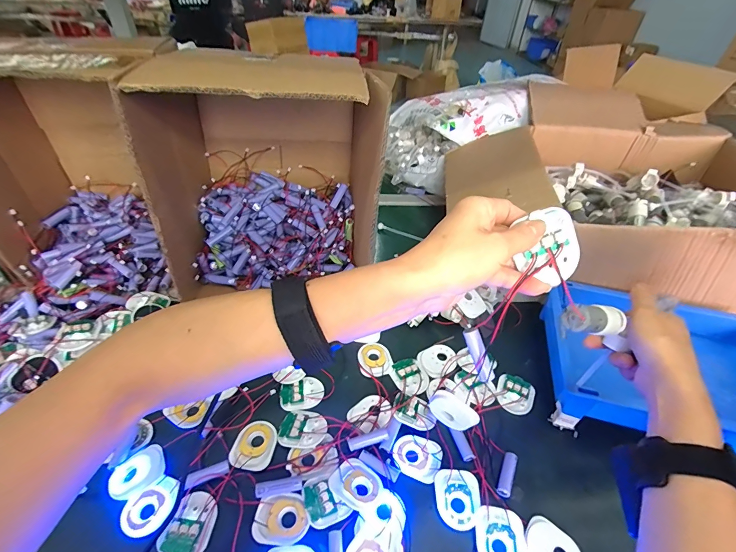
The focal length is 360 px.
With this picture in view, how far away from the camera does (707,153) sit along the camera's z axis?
2.625 feet

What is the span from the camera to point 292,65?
0.506 meters

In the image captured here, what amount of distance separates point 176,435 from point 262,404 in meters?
0.105

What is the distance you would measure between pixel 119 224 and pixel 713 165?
1288mm

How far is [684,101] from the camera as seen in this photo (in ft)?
4.394

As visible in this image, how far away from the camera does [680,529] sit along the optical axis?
0.225 m

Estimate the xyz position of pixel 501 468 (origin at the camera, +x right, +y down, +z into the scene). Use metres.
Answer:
(0.161, 0.232, 0.431)

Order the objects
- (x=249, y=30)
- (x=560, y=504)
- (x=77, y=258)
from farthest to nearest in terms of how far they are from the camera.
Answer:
1. (x=249, y=30)
2. (x=77, y=258)
3. (x=560, y=504)

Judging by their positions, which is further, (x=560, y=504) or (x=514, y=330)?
(x=514, y=330)

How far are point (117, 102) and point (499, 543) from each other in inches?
24.50

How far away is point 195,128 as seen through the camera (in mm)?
620

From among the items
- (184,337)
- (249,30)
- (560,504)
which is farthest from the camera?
(249,30)

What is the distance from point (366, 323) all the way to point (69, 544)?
403 millimetres

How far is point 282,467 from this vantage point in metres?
0.417

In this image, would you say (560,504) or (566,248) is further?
(560,504)

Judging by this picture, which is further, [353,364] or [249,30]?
[249,30]

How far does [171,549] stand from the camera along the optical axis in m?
0.361

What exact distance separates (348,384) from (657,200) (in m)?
0.692

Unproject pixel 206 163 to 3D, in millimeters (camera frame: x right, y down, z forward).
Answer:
(-303, -211, 672)

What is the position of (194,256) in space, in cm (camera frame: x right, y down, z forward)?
(-29.8, -3.4, 61.5)

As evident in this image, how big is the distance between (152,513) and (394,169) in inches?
33.32

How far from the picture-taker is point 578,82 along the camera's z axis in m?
1.431

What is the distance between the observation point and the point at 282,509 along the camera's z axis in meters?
0.385
